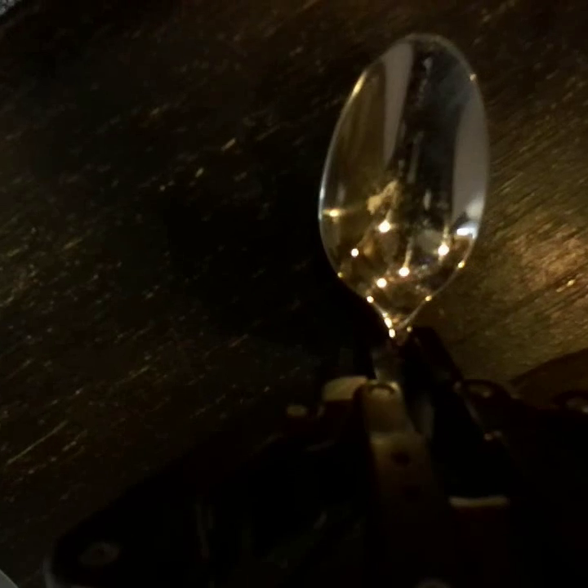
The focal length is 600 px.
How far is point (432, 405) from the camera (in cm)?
14.2
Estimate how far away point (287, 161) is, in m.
0.176
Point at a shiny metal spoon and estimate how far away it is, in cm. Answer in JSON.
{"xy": [405, 168], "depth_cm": 14.9}
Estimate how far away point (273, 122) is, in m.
0.172
